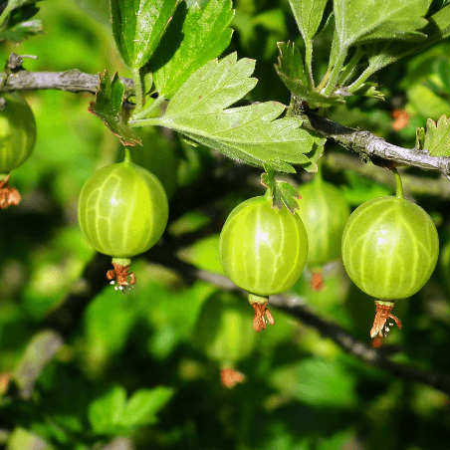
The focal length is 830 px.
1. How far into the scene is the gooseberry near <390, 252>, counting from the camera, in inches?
The camera is 5.5 in from the gooseberry near <390, 252>.
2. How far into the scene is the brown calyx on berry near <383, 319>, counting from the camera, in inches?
The camera is 5.9 in from the brown calyx on berry near <383, 319>.
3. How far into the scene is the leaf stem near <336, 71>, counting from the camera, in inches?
The camera is 5.4 in from the leaf stem near <336, 71>.
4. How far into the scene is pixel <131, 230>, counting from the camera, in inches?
The camera is 5.7 in from pixel <131, 230>.
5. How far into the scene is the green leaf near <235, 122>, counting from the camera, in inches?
The camera is 5.4 in from the green leaf near <235, 122>.
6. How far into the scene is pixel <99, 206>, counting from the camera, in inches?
The camera is 5.8 in from pixel <99, 206>.
